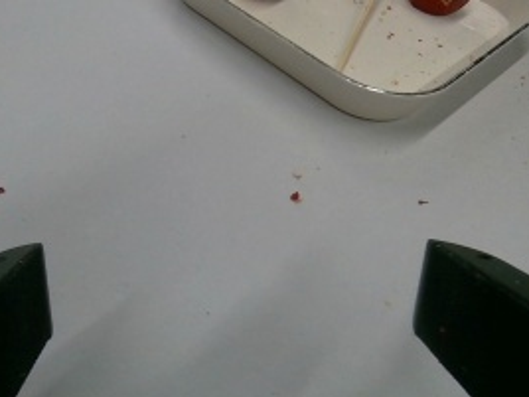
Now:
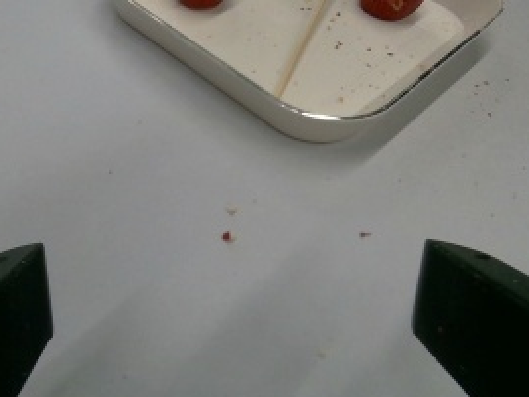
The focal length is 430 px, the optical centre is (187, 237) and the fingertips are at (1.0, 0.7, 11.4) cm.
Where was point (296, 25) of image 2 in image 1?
[351, 16]
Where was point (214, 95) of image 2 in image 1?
[275, 74]
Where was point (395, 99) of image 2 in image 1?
[450, 82]
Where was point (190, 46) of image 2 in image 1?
[256, 25]
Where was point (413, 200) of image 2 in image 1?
[466, 175]
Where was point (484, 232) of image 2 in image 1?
out of view
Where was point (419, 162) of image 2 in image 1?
[470, 142]
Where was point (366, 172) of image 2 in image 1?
[420, 149]
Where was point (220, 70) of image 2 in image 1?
[283, 46]
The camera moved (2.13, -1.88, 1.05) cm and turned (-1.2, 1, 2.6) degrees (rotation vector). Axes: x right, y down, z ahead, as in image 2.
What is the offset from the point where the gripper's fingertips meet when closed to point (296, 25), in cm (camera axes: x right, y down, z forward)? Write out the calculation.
Same point in image 1: (351, 16)
Lens distortion: small
Corrected for the turn = (351, 16) rotated by (1.2, -1, -2.6) degrees = (334, -1)
Disparity in x = 334 − 296 = 38 px
Pixels from centre = 334 − 187 = 147 px
Depth = (focal length × move right − pixels from centre × move ahead) ÷ disparity = (430 × 2.13 − 147 × 1.05) ÷ 38 = (915.9 − 154.35) ÷ 38 = 761.55 ÷ 38 = 20.0 cm
Right of the camera = (x − centre x) × depth ÷ focal length = (296 − 187) × 20.0 ÷ 430 = 5.1 cm
Down from the camera = (y − centre y) × depth ÷ focal length = (25 − 237) × 20.0 ÷ 430 = -9.9 cm
Offset = (right, down, depth) − fingertips = (5.1, -9.9, 20.0) − (1.0, 0.7, 11.4) = (4.1, -10.6, 8.6) cm
Between the fingers? no
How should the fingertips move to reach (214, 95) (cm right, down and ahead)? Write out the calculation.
Same point in image 1: (275, 74)
Lens distortion: small
Corrected for the turn = (275, 74) rotated by (1.2, -1, -2.6) degrees = (260, 60)
Disparity in x = 260 − 214 = 46 px
Pixels from centre = 260 − 187 = 73 px
Depth = (focal length × move right − pixels from centre × move ahead) ÷ disparity = (430 × 2.13 − 73 × 1.05) ÷ 46 = (915.9 − 76.65) ÷ 46 = 839.25 ÷ 46 = 18.2 cm
Right of the camera = (x − centre x) × depth ÷ focal length = (214 − 187) × 18.2 ÷ 430 = 1.1 cm
Down from the camera = (y − centre y) × depth ÷ focal length = (95 − 237) × 18.2 ÷ 430 = -6.0 cm
Offset = (right, down, depth) − fingertips = (1.1, -6.0, 18.2) − (1.0, 0.7, 11.4) = (0.1, -6.7, 6.8) cm
Between the fingers? no
